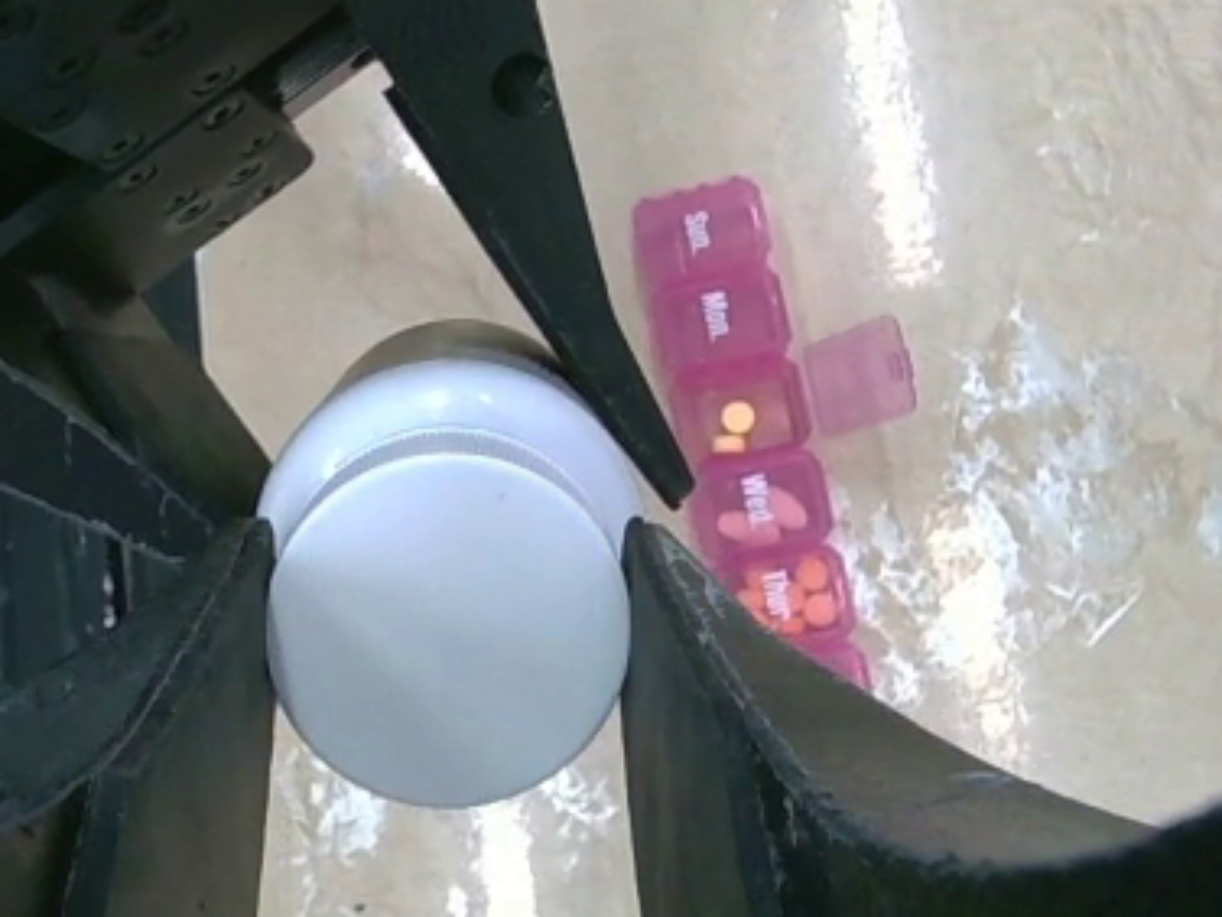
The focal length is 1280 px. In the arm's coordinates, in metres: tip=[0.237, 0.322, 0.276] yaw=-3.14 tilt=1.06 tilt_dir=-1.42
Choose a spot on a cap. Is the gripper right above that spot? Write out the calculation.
Cap: pixel (446, 622)
Going straight down, the gripper lands at: (452, 551)
Offset right in the image ≈ 0.003 m
Offset up in the image ≈ -0.008 m
Image right, in the arm's axes = (cos(yaw), sin(yaw)) = (cos(-3.14), sin(-3.14)) = (-1.000, -0.002)
Image up, in the arm's axes = (-sin(yaw), cos(yaw)) = (0.002, -1.000)
Move = offset right × image right + offset up × image up = 0.003 × (-1.000, -0.002) + (-0.008) × (0.002, -1.000) = (-0.003, 0.008) m
Goal = tip + move = (0.237, 0.322) + (-0.003, 0.008) = (0.234, 0.330) m
Length of the move = √((-0.003)² + 0.008²) = 0.009 m
Lined up (within 0.02 m)? 0.009 < 0.02, so yes
